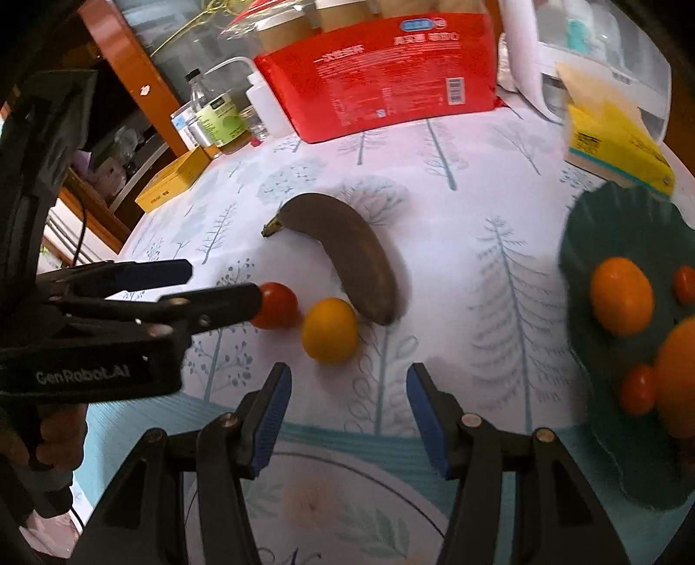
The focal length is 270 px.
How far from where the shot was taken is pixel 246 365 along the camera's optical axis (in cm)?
16.9

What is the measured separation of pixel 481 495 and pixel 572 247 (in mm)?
139

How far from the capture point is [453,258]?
161 mm

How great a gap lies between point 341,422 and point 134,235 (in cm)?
58.0

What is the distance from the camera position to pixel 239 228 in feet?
0.845

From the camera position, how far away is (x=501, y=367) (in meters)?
0.120

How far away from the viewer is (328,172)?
0.258 metres

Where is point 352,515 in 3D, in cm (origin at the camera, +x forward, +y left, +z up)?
(10.4, -0.2, -11.2)

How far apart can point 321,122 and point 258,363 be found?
0.283 meters

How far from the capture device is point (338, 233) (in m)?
0.165

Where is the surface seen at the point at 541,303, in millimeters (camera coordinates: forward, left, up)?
(127, -115, -3)

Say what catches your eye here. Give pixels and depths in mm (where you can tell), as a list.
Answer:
- dark green scalloped dish (608, 217)
- dark overripe banana (348, 257): 155 mm
- yellow tissue pack (617, 148)
- red tomato (277, 305): 158 mm
- red paper-cup pack (382, 74): 213 mm
- round pale plate (348, 513): 105 mm

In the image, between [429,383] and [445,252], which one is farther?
[445,252]

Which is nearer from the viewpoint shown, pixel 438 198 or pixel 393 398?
pixel 393 398

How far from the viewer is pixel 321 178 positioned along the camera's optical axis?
0.256 metres

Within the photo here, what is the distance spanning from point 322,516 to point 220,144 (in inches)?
21.64

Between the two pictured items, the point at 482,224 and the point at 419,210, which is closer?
the point at 482,224

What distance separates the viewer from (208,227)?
28.6cm
